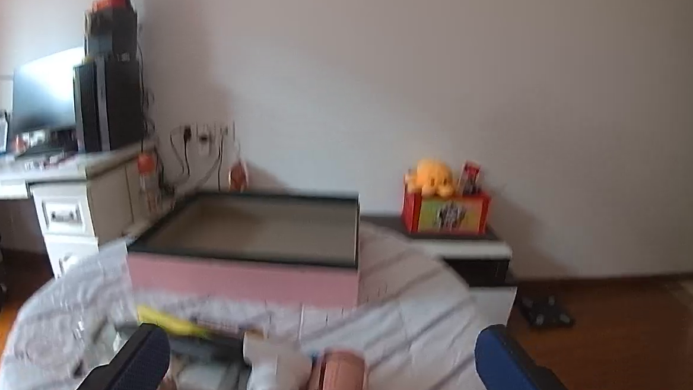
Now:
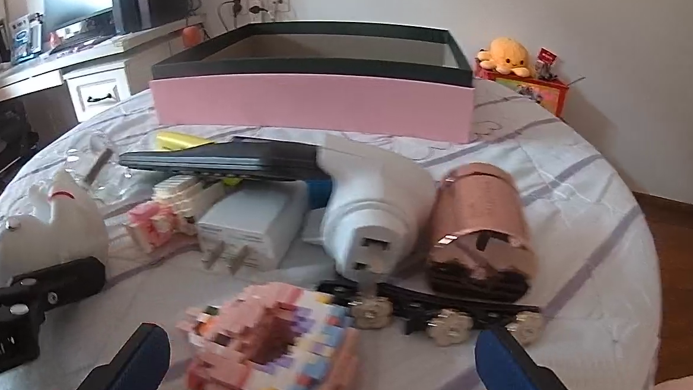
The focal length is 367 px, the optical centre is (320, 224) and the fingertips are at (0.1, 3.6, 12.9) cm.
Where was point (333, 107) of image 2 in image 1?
[259, 286]
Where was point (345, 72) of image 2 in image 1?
[265, 265]
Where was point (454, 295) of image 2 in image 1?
out of view
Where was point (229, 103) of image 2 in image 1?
[185, 280]
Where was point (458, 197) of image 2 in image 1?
[322, 373]
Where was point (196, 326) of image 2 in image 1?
out of view
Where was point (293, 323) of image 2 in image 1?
out of view
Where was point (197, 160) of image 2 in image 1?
[171, 344]
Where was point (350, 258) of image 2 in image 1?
out of view
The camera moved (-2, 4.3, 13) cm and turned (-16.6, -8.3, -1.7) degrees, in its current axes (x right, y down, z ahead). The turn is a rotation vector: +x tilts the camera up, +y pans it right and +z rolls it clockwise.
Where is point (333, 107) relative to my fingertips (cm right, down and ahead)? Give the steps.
Same point in image 1: (259, 286)
Lens distortion: too large to triangulate
Depth by eye ≈ 27.6 cm
Right of the camera ≈ 1.0 cm
Down from the camera ≈ -9.2 cm
From the fingertips = (right, down, depth) - fingertips = (1.0, -9.2, 27.6) - (0.1, 3.6, 12.9) = (0.9, -12.8, 14.7) cm
Would the fingertips close on that exact spot? no
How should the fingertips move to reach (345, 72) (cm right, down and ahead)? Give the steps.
Same point in image 1: (265, 265)
Lens distortion: too large to triangulate
Depth by eye ≈ 25.8 cm
Right of the camera ≈ 1.9 cm
Down from the camera ≈ -11.4 cm
From the fingertips = (right, down, depth) - fingertips = (1.9, -11.4, 25.8) - (0.1, 3.6, 12.9) = (1.8, -15.0, 12.9) cm
Would the fingertips close on that exact spot? no
